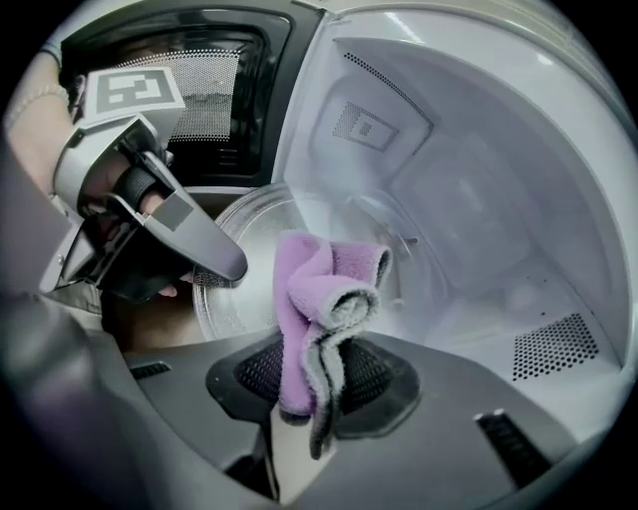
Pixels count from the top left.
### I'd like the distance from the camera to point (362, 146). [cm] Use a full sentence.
Point (362, 146) sits 23.2 cm from the camera.

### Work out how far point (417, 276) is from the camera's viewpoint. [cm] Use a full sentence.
The range from the camera to point (417, 276) is 21.7 cm.

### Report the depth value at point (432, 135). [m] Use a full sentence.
From the lens, point (432, 135) is about 0.204 m away.

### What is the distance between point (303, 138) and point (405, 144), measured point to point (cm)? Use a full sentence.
The 3D distance between point (303, 138) and point (405, 144) comes to 22.0 cm.

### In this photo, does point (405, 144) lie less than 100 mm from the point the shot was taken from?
No

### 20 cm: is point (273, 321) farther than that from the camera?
No

